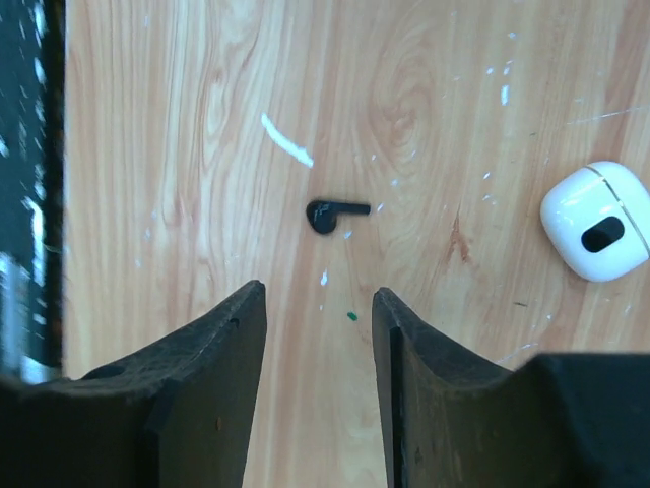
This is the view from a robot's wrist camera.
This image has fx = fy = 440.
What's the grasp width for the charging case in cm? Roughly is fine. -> About 5 cm.
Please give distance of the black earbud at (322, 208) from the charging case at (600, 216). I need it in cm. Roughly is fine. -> About 13 cm.
